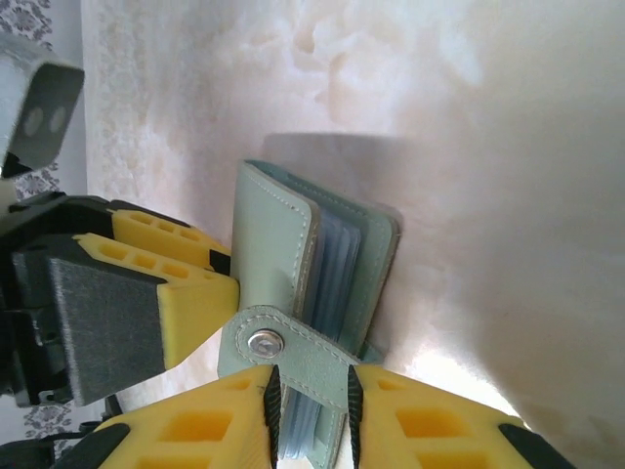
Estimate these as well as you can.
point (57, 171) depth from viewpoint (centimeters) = 61.1
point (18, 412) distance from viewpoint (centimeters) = 66.2
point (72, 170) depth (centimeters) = 62.1
